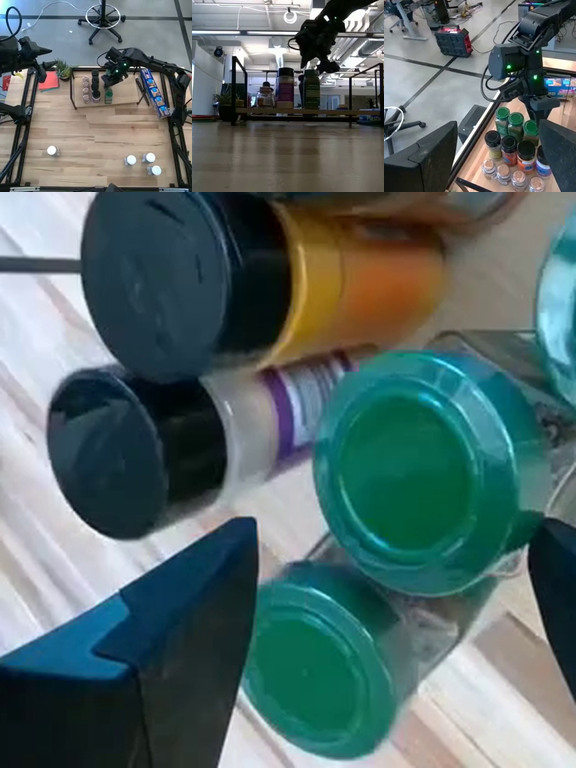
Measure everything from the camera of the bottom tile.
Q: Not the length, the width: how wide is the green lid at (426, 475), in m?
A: 0.039m
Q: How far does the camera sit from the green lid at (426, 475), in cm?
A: 9.9cm
